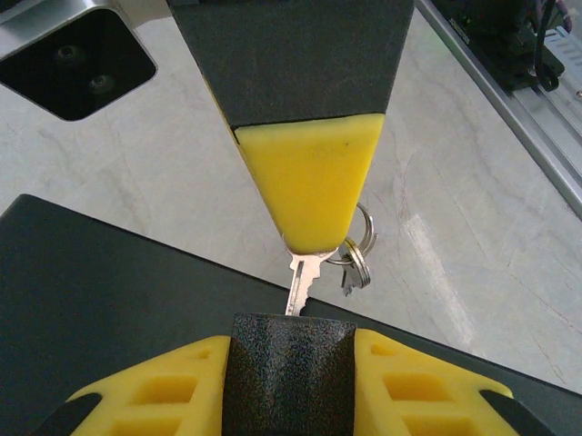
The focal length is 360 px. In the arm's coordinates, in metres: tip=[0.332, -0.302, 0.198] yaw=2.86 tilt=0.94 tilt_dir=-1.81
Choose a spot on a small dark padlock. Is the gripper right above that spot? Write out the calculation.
Small dark padlock: pixel (291, 382)
Spot straight below the gripper: (288, 354)
Gap right in the image ≈ 0.001 m
Gap up in the image ≈ -0.008 m
Image right, in the arm's axes = (cos(yaw), sin(yaw)) = (cos(2.86), sin(2.86)) = (-0.961, 0.278)
Image up, in the arm's axes = (-sin(yaw), cos(yaw)) = (-0.278, -0.961)
Move = gap right × image right + gap up × image up = 0.001 × (-0.961, 0.278) + (-0.008) × (-0.278, -0.961) = (0.001, 0.008) m
Target = tip + move = (0.332, -0.302) + (0.001, 0.008) = (0.333, -0.294) m
Length of the move = √(0.001² + 0.008²) = 0.008 m
Lined up (within 0.02 m)? 0.008 < 0.02, so yes
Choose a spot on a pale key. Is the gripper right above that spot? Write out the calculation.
Pale key: pixel (300, 286)
Spot straight below the gripper: (288, 354)
Gap right in the image ≈ 0.004 m
Gap up in the image ≈ 0.018 m
Image right, in the arm's axes = (cos(yaw), sin(yaw)) = (cos(2.86), sin(2.86)) = (-0.961, 0.278)
Image up, in the arm's axes = (-sin(yaw), cos(yaw)) = (-0.278, -0.961)
Move = gap right × image right + gap up × image up = 0.004 × (-0.961, 0.278) + 0.018 × (-0.278, -0.961) = (-0.009, -0.016) m
Target = tip + move = (0.332, -0.302) + (-0.009, -0.016) = (0.323, -0.318) m
Length of the move = √((-0.009)² + (-0.016)²) = 0.018 m
Lined up (within 0.02 m)? 0.018 < 0.02, so yes
